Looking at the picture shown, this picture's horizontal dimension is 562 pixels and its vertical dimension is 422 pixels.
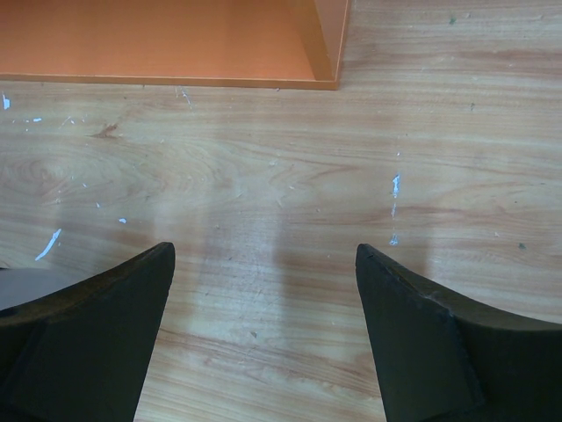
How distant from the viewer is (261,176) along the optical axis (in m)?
0.223

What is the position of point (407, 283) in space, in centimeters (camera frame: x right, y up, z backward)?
(3.7, -2.2, -9.8)

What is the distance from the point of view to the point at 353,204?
20.6 centimetres

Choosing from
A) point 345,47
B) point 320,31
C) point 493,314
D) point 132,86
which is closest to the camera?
point 493,314

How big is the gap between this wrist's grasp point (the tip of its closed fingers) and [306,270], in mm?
67

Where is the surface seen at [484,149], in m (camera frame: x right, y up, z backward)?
(0.115, 0.033, -0.189)

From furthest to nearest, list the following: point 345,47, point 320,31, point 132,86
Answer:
point 132,86
point 345,47
point 320,31

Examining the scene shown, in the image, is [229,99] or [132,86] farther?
[132,86]

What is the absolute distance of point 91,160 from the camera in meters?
0.263

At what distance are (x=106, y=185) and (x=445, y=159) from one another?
0.234 metres

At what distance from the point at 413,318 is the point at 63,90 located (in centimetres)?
31.1

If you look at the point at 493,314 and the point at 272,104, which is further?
the point at 272,104

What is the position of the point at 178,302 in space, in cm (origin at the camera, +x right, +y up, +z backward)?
(-6.8, -6.4, -23.0)

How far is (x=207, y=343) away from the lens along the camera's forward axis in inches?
8.74

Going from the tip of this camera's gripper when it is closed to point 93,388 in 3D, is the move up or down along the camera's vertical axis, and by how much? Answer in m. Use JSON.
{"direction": "down", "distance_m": 0.026}

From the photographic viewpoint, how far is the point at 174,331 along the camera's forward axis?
0.229 metres

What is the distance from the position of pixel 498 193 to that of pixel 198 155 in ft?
0.609

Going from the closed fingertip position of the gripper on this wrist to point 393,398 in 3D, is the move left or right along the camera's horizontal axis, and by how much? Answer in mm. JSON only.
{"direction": "right", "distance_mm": 42}

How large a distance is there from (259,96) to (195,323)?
15.7 cm

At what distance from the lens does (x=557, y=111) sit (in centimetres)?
18.1

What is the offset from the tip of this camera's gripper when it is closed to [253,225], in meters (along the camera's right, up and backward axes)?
(-0.010, 0.009, -0.073)

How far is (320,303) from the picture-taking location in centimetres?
20.5

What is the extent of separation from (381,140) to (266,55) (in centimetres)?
9.1

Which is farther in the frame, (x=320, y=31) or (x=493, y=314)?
(x=320, y=31)

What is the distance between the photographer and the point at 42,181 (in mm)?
275

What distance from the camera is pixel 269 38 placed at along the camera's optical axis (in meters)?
0.219

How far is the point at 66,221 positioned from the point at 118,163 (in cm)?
6.3
